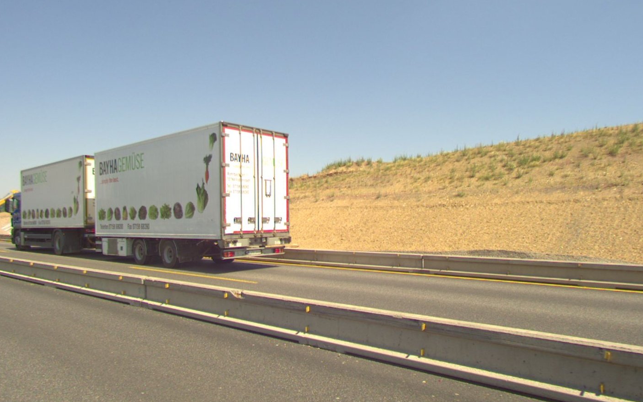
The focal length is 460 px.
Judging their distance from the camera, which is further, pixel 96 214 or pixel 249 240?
pixel 96 214

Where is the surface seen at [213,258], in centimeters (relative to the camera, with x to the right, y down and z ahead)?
(-329, 169, 1376)

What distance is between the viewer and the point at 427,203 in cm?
4304

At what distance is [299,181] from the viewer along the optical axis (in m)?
13.5

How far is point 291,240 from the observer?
13173 millimetres

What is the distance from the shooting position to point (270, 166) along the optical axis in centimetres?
1257

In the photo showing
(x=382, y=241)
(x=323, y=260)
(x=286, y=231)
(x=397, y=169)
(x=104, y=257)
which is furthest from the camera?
(x=397, y=169)

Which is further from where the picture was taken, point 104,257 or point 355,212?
point 355,212

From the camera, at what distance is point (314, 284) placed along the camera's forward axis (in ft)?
34.5

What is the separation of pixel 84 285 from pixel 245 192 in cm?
436

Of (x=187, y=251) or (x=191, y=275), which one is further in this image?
(x=187, y=251)

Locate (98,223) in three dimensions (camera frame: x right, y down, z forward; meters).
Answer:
(-8.61, 0.84, 17.47)

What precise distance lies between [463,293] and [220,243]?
7.40 m

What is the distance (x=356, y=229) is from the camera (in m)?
43.8

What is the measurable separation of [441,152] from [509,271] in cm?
4818

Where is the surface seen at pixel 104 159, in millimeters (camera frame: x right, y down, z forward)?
(-8425, -1595, 17604)

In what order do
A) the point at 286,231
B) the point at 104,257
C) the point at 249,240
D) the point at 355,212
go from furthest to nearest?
the point at 355,212 > the point at 104,257 > the point at 286,231 > the point at 249,240

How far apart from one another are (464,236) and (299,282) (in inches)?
1098

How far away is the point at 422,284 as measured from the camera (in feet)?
33.8

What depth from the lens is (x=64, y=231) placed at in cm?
1918

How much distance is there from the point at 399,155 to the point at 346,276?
196ft

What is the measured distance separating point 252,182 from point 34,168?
49.1 feet

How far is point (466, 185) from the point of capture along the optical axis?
157 ft
